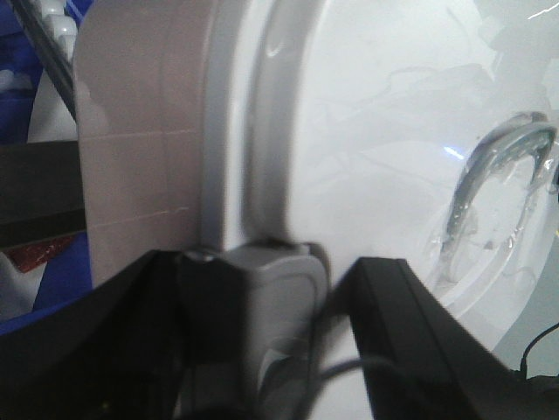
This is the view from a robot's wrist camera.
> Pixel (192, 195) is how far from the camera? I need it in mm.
93 mm
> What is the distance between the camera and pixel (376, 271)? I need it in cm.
10.1 cm
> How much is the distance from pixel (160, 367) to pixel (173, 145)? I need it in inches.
1.7 in
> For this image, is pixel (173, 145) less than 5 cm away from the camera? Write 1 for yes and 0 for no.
0
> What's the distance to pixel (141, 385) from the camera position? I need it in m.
0.069 m
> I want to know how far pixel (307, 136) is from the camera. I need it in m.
0.090 m
